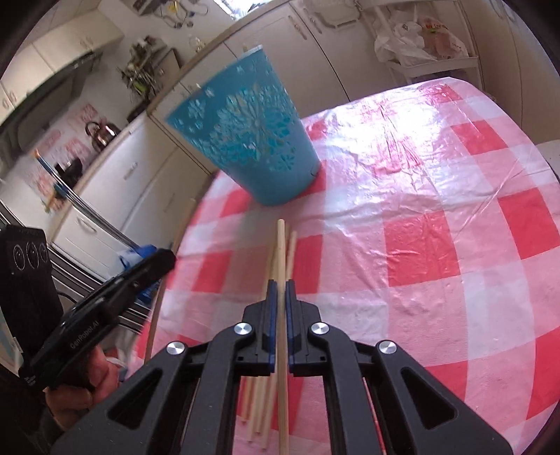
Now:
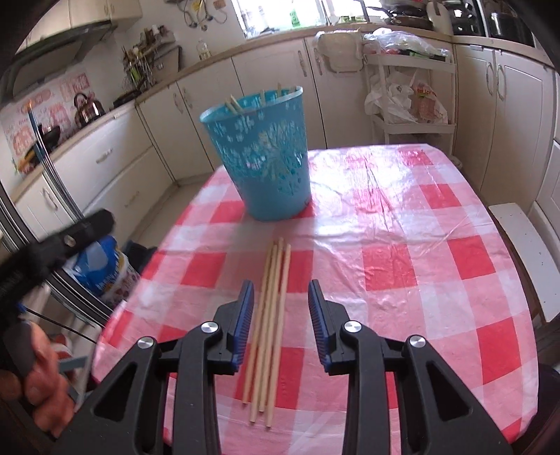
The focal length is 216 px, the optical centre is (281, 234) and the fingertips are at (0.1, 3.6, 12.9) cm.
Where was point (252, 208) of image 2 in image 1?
[253, 193]
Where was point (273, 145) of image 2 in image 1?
[239, 120]
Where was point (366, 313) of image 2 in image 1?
[387, 321]
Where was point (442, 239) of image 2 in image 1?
[491, 198]
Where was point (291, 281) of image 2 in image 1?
[296, 278]
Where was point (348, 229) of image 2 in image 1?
[365, 199]
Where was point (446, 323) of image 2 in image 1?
[495, 333]
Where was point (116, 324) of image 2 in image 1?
[143, 336]
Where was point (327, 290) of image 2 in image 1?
[337, 288]
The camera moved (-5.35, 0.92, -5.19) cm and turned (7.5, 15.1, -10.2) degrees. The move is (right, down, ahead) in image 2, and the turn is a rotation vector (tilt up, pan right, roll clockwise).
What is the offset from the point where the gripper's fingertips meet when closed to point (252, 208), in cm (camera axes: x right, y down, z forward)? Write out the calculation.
In image 1: (253, 193)
Lens distortion: small
With the camera's turn undone = (253, 193) rotated by (-7.5, -15.1, 10.2) degrees = (199, 210)
Parallax in x = 199 - 252 = -53 px
Pixels from centre = 199 - 281 = -82 px
Depth = (focal length * move right - pixels from centre * move ahead) / parallax = (216 * (-5.35) - (-82) * (-5.19)) / (-53) = (-1155.6 - 425.58) / (-53) = -1581.18 / (-53) = 29.8 cm
Right of the camera = (x - centre x) * depth / focal length = (252 - 281) * 29.8 / 216 = -4.0 cm
Down from the camera = (y - centre y) * depth / focal length = (208 - 234) * 29.8 / 216 = -3.6 cm
Offset = (right, down, depth) - fingertips = (-4.0, -3.6, 29.8) - (0.1, 3.6, 12.9) = (-4.1, -7.2, 16.9) cm
Between the fingers? no
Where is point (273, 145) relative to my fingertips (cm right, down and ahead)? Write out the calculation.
In image 1: (239, 120)
Lens distortion: large, but it has little effect on this depth
With the camera's turn undone = (239, 120) rotated by (-7.5, -15.1, 10.2) degrees = (200, 136)
Parallax in x = 200 - 273 = -73 px
Pixels from centre = 200 - 281 = -81 px
Depth = (focal length * move right - pixels from centre * move ahead) / parallax = (216 * (-5.35) - (-81) * (-5.19)) / (-73) = (-1155.6 - 420.39) / (-73) = -1575.99 / (-73) = 21.6 cm
Right of the camera: about -0.9 cm
Down from the camera: about -9.5 cm
Offset = (right, down, depth) - fingertips = (-0.9, -9.5, 21.6) - (0.1, 3.6, 12.9) = (-1.0, -13.1, 8.7) cm
Between the fingers? no
